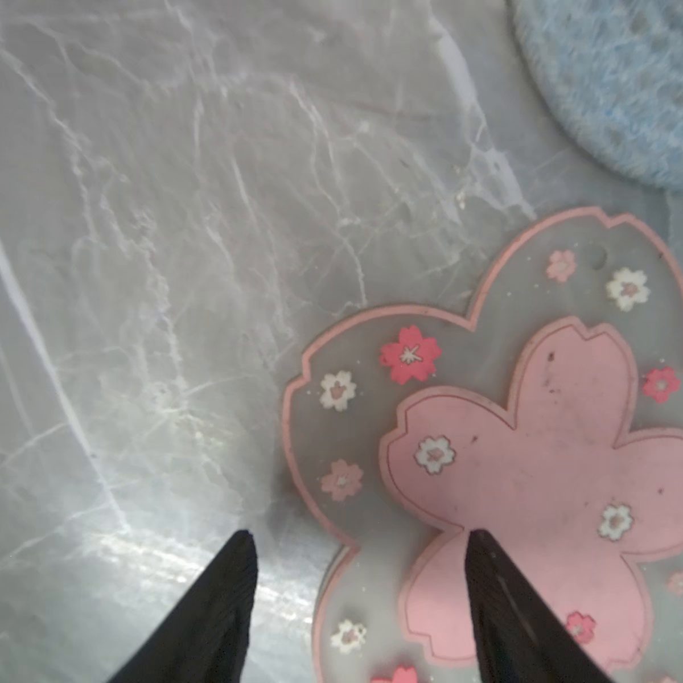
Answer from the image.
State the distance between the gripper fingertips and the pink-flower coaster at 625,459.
That's about 8.2 cm.
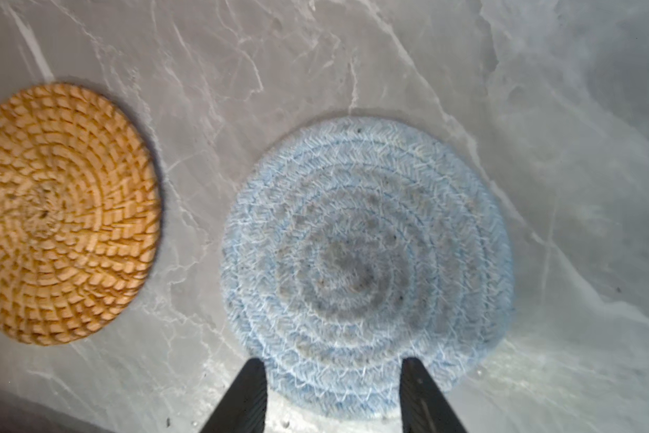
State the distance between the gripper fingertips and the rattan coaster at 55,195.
That's about 14.7 cm.
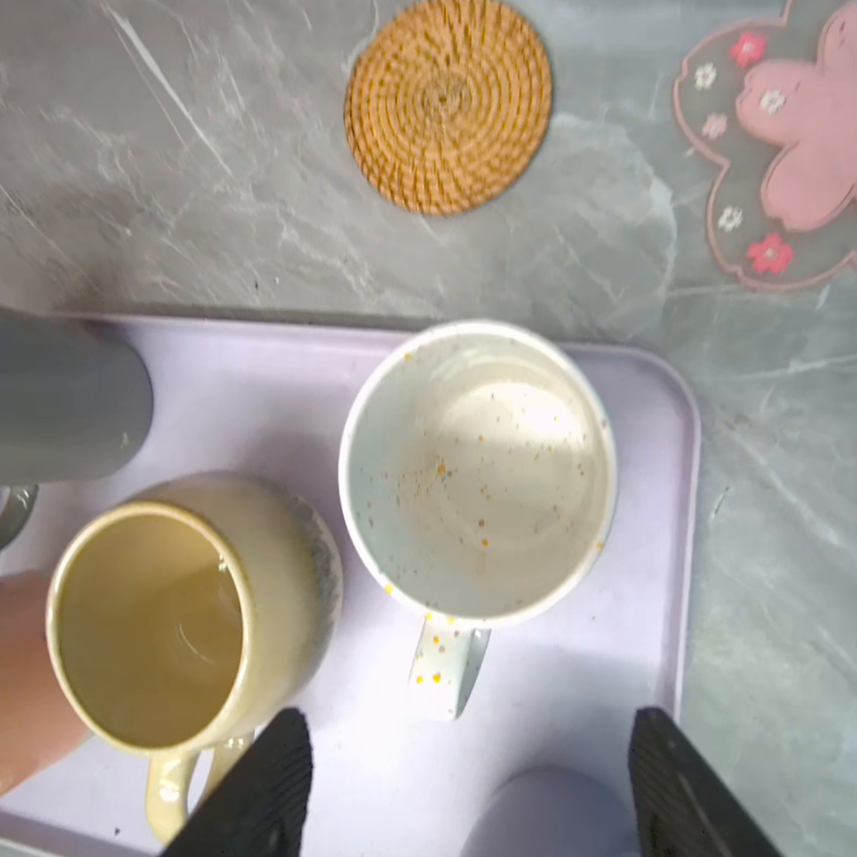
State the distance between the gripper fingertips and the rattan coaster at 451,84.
That's about 28.3 cm.
